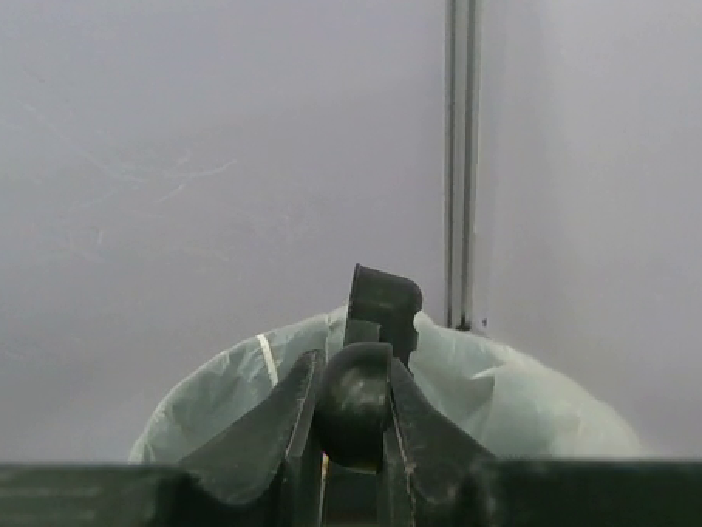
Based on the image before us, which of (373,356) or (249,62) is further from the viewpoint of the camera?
(249,62)

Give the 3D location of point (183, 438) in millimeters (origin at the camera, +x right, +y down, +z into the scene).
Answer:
(-102, 106, 365)

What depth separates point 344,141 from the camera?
0.701 meters

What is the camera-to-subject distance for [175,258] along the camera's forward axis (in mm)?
666

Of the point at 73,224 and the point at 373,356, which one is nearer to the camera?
the point at 373,356

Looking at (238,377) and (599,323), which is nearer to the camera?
(238,377)

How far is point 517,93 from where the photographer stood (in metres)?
0.658

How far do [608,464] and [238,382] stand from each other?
1.267 feet

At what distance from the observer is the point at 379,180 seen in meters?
0.744

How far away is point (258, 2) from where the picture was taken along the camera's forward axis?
59.6 centimetres

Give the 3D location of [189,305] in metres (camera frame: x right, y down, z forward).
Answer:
(-0.185, 0.048, 0.695)

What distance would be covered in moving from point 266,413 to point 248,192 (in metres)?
0.589

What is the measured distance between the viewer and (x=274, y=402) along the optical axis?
0.107 metres

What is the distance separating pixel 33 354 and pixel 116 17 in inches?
13.69

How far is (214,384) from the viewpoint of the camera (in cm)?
39.5

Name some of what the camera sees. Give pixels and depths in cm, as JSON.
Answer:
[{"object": "round handle", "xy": [356, 394], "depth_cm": 10.9}, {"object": "bag", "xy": [537, 404], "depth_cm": 32.5}]

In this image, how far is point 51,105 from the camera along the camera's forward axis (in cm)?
55.4

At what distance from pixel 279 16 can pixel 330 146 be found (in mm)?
148
